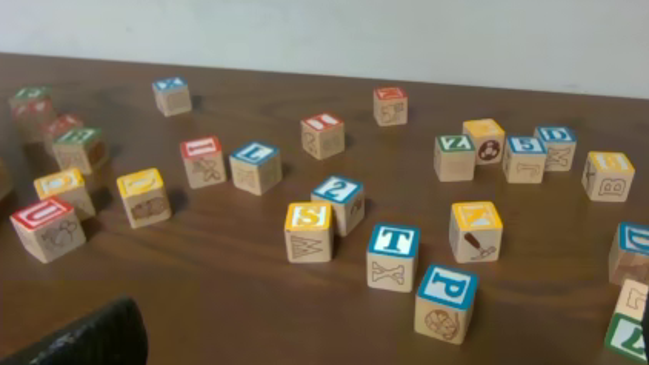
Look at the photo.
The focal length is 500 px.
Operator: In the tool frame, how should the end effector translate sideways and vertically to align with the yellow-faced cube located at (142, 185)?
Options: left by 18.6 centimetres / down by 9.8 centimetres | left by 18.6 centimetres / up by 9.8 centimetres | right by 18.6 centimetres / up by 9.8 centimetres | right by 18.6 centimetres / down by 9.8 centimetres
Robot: left by 18.6 centimetres / down by 9.8 centimetres
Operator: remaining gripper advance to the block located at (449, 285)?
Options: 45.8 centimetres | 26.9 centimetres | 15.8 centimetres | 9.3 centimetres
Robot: 15.8 centimetres
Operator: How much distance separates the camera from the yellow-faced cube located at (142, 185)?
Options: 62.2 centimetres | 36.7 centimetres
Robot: 36.7 centimetres
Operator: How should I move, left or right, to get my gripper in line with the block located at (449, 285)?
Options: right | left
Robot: right
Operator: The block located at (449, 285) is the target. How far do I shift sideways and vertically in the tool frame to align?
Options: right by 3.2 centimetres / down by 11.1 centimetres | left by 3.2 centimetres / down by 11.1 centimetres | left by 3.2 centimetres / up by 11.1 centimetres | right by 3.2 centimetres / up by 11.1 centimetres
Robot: right by 3.2 centimetres / down by 11.1 centimetres
